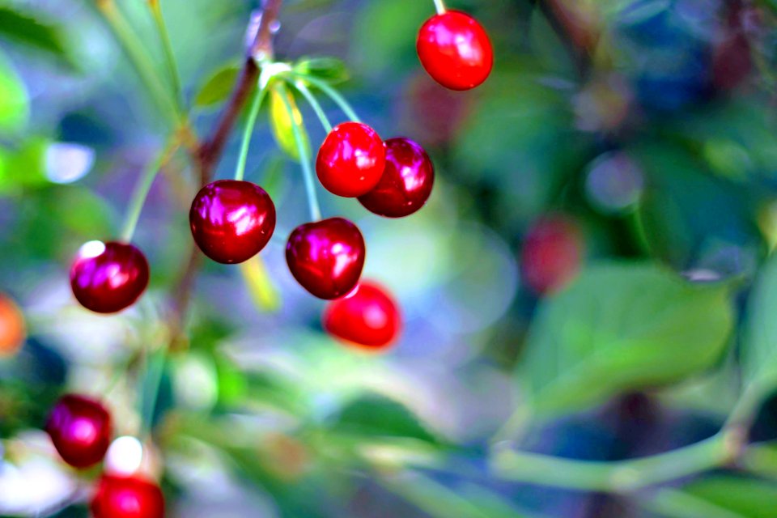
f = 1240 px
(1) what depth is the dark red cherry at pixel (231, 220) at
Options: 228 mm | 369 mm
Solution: 228 mm
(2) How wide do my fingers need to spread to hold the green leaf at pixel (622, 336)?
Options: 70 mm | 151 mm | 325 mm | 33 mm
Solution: 33 mm
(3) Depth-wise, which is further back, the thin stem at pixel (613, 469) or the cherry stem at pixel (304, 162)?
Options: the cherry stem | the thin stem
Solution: the thin stem
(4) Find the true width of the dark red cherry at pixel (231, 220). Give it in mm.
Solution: 16 mm
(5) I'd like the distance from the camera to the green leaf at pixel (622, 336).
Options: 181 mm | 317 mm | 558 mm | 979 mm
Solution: 317 mm
